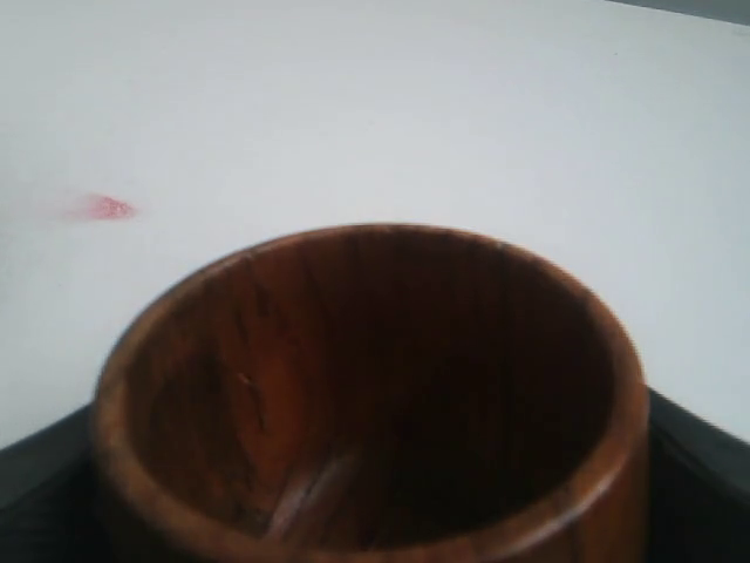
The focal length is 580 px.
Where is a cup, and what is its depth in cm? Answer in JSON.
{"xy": [375, 388], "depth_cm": 12.2}
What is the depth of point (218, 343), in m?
0.103
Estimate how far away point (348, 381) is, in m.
0.121
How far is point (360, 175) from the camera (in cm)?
24.3
